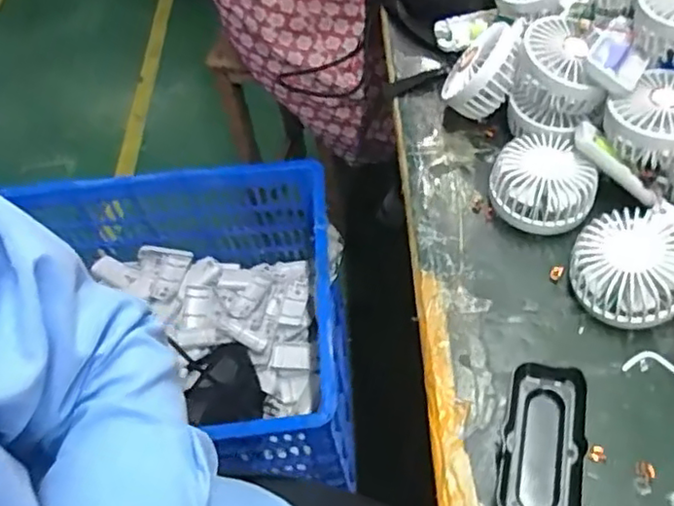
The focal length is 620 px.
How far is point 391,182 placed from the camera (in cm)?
140.4

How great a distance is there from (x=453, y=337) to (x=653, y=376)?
14.7 cm

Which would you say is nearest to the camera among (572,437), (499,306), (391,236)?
(572,437)

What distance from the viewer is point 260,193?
109.6cm

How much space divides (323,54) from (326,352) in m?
0.435

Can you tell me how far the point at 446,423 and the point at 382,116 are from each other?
0.703 metres

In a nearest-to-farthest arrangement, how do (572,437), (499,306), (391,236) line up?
1. (572,437)
2. (499,306)
3. (391,236)

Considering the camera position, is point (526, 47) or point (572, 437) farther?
point (526, 47)

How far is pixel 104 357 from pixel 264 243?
817mm

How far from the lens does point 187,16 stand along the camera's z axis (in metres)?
1.872

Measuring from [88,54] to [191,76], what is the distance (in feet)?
1.276

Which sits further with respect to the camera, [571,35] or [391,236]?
[391,236]

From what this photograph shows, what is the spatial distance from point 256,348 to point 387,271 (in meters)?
0.458

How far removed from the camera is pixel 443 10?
0.679 metres

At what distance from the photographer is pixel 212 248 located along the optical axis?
3.837ft

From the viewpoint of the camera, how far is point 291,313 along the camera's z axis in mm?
1103

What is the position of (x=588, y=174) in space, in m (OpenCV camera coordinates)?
(0.211, -0.066, 0.502)

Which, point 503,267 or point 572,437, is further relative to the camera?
point 503,267

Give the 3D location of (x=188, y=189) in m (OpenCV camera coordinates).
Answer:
(-0.246, -0.108, 1.072)

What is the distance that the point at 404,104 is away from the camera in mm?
638

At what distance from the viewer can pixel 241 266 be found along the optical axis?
1.195 meters

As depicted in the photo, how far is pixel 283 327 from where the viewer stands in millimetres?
1089

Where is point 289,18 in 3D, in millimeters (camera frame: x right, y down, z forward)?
(-64, -332, 890)
